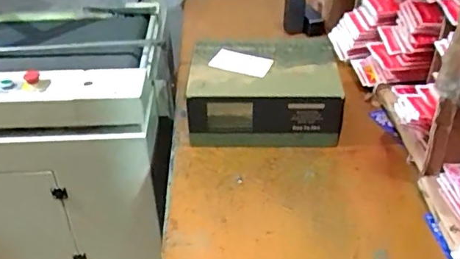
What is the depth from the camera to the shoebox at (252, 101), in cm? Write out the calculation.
Edges: (185, 93), (344, 93)
True size across the line of sight ≈ 36.3 cm
Size in pixels = 344 - 185 = 159 px
Focal length ≈ 500 px
Depth = focal length × true size / size in pixels = 500 × 36.3 / 159 = 114.2 cm
